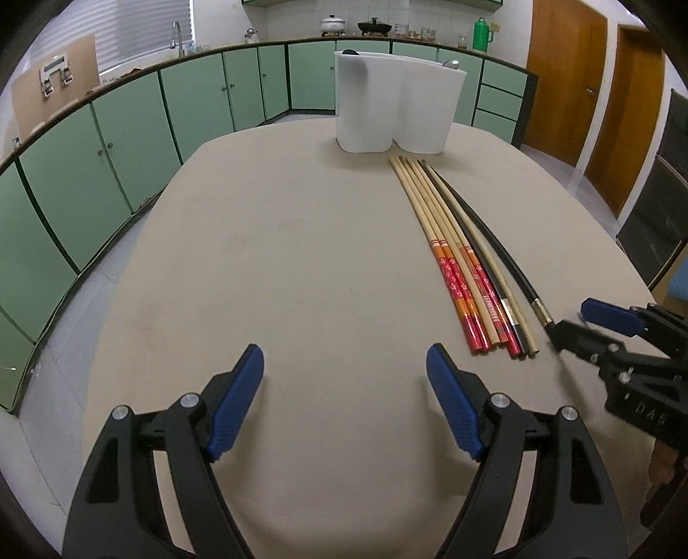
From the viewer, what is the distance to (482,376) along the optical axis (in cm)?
12.0

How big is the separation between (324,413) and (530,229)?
0.768 feet

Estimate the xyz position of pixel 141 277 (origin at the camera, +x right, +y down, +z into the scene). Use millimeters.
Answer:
(-162, -4, 164)

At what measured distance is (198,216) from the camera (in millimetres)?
209

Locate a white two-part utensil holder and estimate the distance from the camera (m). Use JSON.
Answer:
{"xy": [398, 113], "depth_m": 0.256}

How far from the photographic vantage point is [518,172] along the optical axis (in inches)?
11.28

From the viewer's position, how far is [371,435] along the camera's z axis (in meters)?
0.105

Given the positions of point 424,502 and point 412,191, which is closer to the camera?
point 424,502

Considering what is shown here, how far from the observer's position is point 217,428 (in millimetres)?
64

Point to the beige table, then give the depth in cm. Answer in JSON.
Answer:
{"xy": [301, 267], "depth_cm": 16.9}

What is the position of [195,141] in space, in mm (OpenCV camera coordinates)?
(-917, -855, 1253)

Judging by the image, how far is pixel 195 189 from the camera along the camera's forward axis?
0.798 ft

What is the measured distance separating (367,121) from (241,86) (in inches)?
72.11

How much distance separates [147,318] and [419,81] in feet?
1.081

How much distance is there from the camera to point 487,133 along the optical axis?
15.21 inches

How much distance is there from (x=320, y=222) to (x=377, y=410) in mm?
140

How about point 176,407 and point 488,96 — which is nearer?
point 176,407

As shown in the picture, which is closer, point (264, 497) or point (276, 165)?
point (264, 497)

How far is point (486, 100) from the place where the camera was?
149.8 cm
